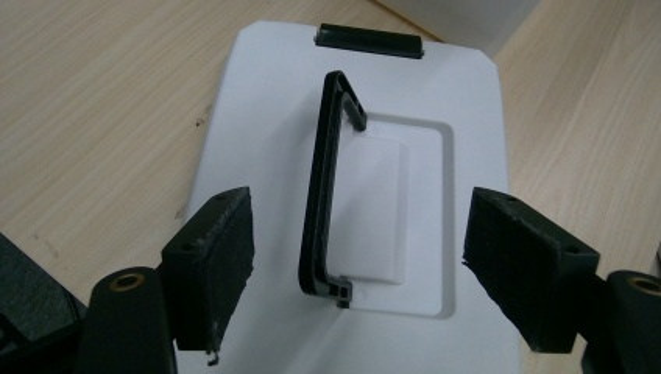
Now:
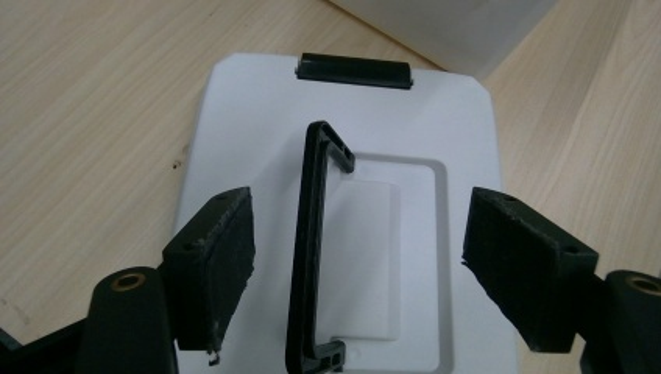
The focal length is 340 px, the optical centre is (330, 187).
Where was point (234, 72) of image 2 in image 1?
[258, 37]
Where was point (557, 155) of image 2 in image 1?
[561, 130]
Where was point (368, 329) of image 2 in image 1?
[375, 271]
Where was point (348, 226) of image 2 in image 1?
[359, 178]
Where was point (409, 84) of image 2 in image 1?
[420, 55]
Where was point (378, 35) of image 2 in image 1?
[392, 14]
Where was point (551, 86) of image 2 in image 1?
[556, 67]
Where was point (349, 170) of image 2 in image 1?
[362, 128]
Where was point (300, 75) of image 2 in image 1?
[318, 42]
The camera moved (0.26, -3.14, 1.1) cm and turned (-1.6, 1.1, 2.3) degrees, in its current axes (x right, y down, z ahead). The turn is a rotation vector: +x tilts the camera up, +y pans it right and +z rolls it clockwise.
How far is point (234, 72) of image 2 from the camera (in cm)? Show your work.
Same point in image 1: (258, 37)
Lens distortion: small
Without the rotation = (258, 37) rotated by (1.6, -1.1, -2.3) degrees = (244, 28)
Shift in y = 28 − 72 = -44 px
Pixels from centre = 28 − 187 = -159 px
Depth = (focal length × move down − pixels from centre × move ahead) / shift = (340 × (-3.14) − (-159) × 1.1) / (-44) = (-1067.6 − (-174.9)) / (-44) = -892.7 / (-44) = 20.3 cm
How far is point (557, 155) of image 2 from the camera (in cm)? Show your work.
Same point in image 1: (561, 130)
Lens distortion: small
Without the rotation = (561, 130) rotated by (1.6, -1.1, -2.3) degrees = (550, 112)
Shift in y = 112 − 155 = -43 px
Pixels from centre = 112 − 187 = -75 px
Depth = (focal length × move down − pixels from centre × move ahead) / shift = (340 × (-3.14) − (-75) × 1.1) / (-43) = (-1067.6 − (-82.5)) / (-43) = -985.1 / (-43) = 22.9 cm
